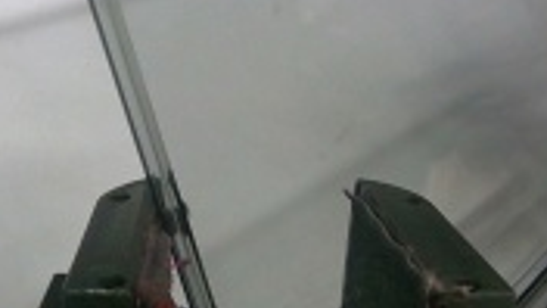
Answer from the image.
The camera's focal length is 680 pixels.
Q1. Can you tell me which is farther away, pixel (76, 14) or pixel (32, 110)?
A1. pixel (76, 14)

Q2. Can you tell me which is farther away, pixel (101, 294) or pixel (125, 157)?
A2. pixel (125, 157)

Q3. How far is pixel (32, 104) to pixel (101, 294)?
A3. 13.0 cm

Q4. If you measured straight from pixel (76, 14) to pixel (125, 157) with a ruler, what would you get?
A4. 5.9 cm

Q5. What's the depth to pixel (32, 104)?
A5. 18.8 cm

